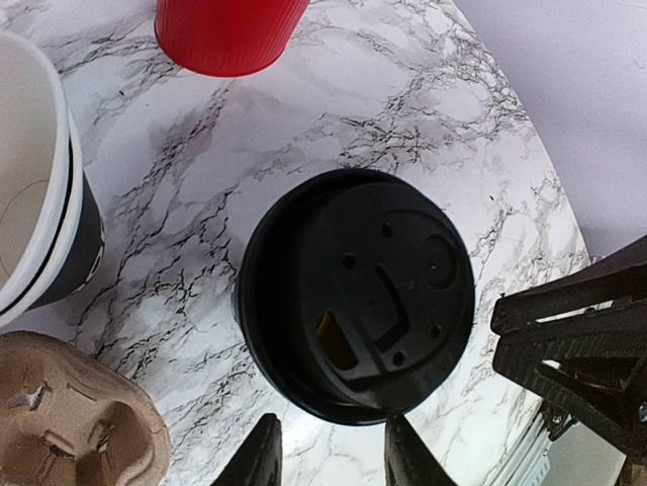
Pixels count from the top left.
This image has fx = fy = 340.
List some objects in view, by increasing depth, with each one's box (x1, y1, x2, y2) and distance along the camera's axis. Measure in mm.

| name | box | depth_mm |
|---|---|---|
| coffee cup with black lid | [234, 169, 475, 425] | 96 |
| red cup | [156, 0, 308, 77] | 173 |

